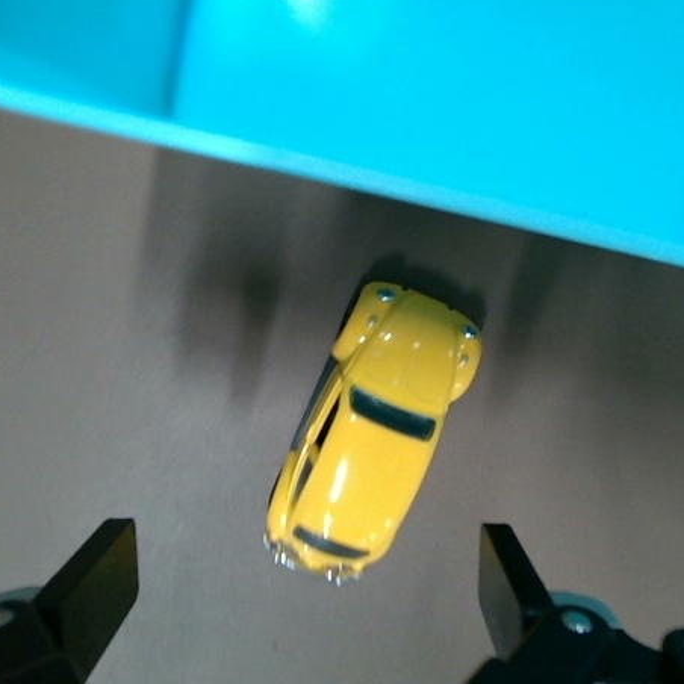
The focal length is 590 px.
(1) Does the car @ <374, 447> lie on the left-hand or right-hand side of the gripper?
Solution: right
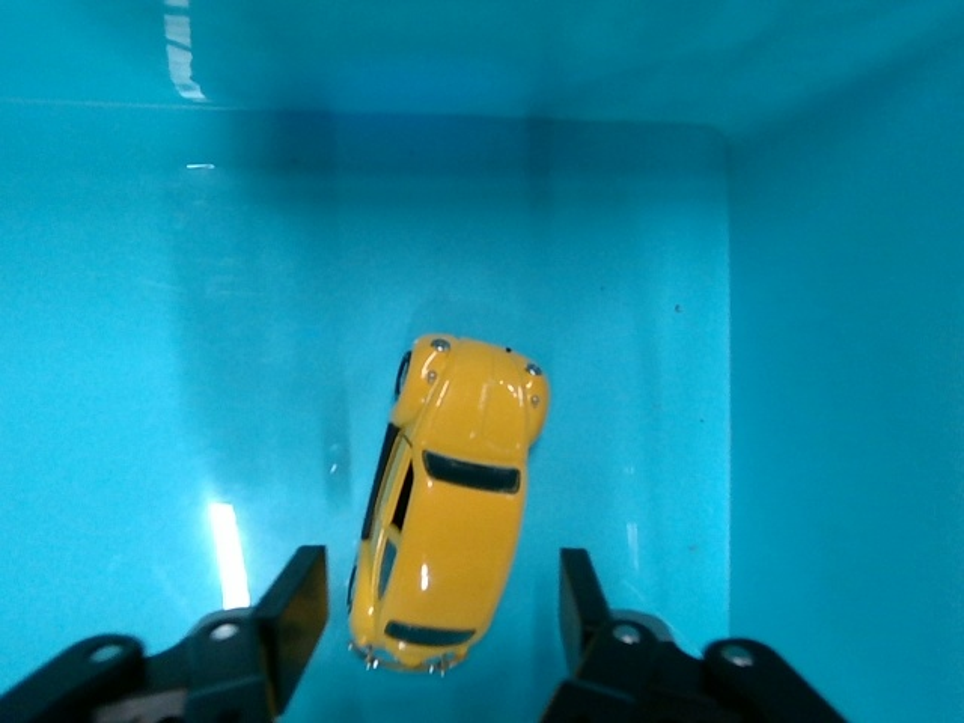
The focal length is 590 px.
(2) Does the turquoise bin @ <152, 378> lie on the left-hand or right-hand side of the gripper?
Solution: left
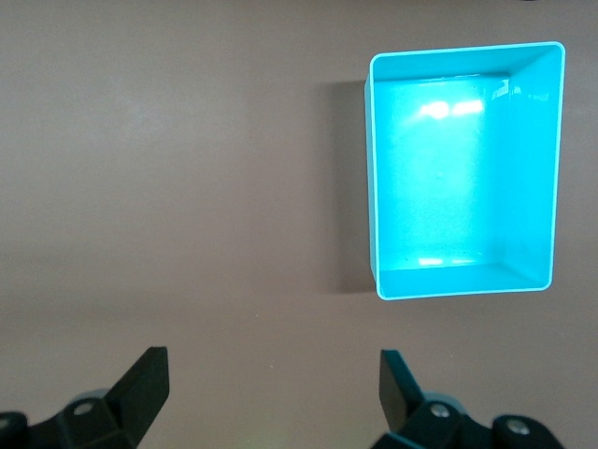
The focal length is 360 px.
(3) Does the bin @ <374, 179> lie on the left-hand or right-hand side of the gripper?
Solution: right
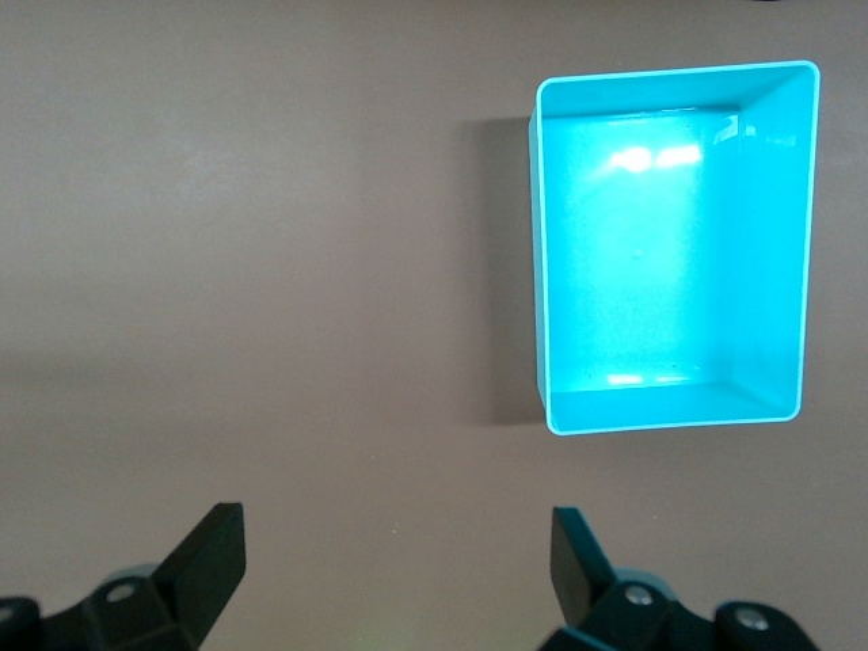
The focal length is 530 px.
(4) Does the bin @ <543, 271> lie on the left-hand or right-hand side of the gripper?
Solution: right
